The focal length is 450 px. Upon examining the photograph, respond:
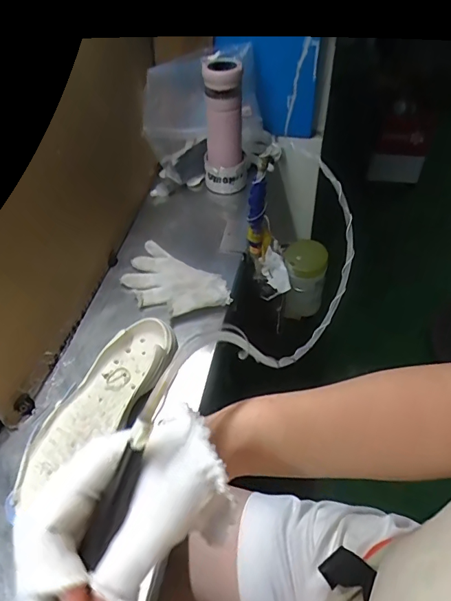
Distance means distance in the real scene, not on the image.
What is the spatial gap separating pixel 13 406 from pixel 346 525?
16.24 inches

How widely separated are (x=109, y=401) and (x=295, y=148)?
0.725m

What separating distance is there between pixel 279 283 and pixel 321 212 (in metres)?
0.388

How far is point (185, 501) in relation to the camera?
0.227m

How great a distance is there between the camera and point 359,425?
0.303 meters

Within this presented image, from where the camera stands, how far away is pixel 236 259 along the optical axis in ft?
2.530

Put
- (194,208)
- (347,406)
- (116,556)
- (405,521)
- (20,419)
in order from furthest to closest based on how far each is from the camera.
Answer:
(194,208)
(20,419)
(405,521)
(347,406)
(116,556)

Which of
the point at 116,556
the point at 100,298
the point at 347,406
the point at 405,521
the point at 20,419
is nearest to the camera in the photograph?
the point at 116,556

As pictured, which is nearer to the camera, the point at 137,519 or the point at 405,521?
the point at 137,519

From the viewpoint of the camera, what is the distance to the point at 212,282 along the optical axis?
0.688m

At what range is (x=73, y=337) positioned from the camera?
663 mm

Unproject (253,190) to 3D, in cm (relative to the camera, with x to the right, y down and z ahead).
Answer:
(4.2, -16.6, 68.7)

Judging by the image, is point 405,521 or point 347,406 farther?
point 405,521

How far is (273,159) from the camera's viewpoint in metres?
1.017

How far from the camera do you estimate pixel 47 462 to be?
0.526 m

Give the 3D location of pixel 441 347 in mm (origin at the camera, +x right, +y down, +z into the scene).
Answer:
(785, 171, 1644)

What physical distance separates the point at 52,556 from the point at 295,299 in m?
0.699

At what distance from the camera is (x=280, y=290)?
0.819 metres

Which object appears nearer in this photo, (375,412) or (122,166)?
(375,412)

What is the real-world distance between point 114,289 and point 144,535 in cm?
54.8

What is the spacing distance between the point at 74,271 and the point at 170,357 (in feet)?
0.748

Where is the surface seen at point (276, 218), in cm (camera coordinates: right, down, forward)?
(14.9, -23.9, 131.9)

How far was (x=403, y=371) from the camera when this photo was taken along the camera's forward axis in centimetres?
33.4
